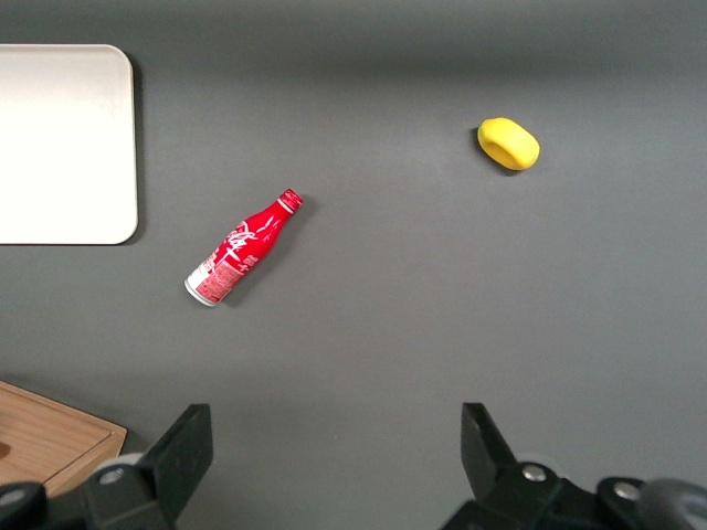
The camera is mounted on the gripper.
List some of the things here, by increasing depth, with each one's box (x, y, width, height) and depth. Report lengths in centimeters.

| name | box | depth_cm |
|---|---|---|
| wooden box | [0, 382, 127, 114] | 53.9 |
| yellow lemon | [477, 117, 63, 53] | 54.2 |
| red bottle | [184, 189, 119, 118] | 54.4 |
| white tray | [0, 45, 138, 199] | 58.9 |

